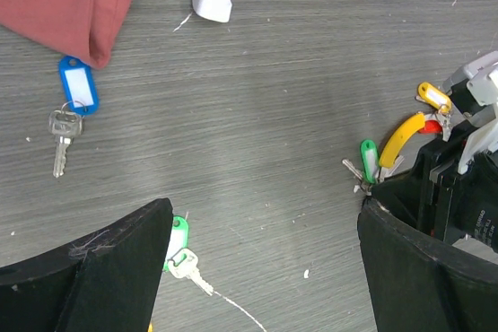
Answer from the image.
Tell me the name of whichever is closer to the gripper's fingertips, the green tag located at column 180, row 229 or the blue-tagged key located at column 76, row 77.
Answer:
The green tag.
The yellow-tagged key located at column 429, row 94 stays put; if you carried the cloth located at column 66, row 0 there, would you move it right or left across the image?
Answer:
Right.
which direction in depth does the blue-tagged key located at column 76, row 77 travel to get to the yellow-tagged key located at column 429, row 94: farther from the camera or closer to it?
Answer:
Farther.
